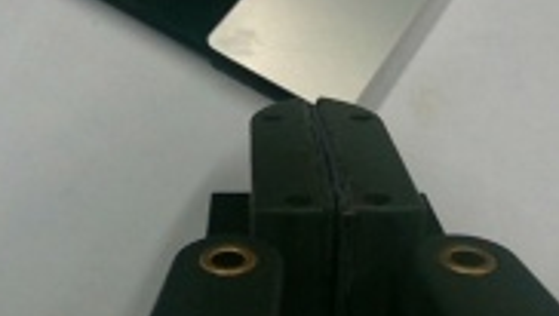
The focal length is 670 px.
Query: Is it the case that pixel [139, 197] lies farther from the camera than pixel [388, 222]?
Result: Yes
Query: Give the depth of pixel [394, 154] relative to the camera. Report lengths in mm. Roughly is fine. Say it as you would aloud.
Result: Ninety millimetres
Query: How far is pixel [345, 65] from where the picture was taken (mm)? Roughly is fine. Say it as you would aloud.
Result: One hundred twenty-three millimetres
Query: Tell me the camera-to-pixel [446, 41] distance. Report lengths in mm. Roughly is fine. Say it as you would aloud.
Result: One hundred thirty millimetres
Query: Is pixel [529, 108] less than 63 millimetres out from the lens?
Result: No
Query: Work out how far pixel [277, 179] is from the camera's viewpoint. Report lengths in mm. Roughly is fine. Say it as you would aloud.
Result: Eighty-four millimetres
